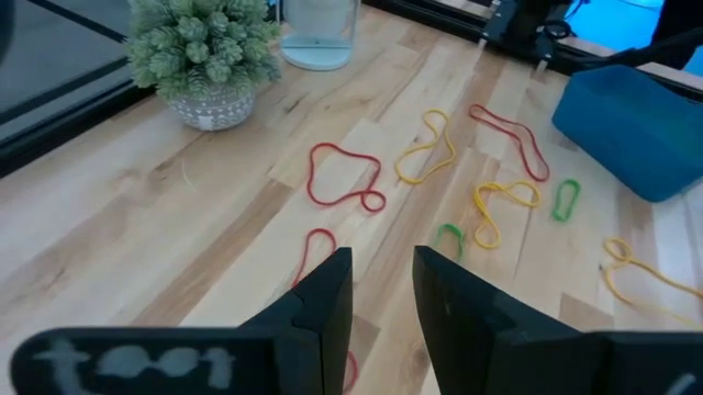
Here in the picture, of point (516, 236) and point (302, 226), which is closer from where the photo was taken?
point (302, 226)

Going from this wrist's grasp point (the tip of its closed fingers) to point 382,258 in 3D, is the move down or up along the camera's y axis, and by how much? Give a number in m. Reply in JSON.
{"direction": "down", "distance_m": 0.032}

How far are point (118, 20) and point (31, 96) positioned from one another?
0.792 meters

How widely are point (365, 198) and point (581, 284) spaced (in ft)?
0.719

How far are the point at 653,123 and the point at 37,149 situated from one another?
28.54 inches

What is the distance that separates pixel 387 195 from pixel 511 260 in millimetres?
135

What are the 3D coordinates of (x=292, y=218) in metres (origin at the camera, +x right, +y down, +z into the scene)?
(-0.057, 0.017, 0.333)

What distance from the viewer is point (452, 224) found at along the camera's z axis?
35.5 centimetres

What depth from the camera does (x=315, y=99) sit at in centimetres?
45.8

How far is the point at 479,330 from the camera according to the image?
64mm

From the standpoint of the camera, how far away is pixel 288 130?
0.412 meters

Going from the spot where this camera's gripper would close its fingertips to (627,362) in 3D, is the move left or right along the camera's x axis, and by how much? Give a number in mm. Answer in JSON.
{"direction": "right", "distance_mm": 18}

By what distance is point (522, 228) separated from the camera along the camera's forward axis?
0.365m

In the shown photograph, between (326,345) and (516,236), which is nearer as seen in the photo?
(326,345)

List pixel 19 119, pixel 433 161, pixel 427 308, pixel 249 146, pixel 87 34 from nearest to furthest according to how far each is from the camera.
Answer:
pixel 427 308
pixel 249 146
pixel 433 161
pixel 19 119
pixel 87 34

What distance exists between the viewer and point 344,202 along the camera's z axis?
354mm

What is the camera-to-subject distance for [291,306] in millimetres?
68

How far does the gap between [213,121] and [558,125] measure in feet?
1.462

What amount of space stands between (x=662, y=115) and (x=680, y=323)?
29.4cm

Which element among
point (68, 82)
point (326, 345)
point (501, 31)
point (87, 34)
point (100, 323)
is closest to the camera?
point (326, 345)

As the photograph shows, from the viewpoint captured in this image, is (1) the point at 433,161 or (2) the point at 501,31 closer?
(1) the point at 433,161

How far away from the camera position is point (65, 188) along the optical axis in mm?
320

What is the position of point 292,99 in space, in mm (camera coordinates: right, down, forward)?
(-77, -129, 451)

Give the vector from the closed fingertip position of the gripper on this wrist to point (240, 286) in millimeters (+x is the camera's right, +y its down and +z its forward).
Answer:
(-101, 49, 174)

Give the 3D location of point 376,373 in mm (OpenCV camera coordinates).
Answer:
(16, 125, 256)

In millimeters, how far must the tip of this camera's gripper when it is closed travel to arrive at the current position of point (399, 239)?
227

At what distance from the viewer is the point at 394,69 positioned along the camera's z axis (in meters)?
0.534
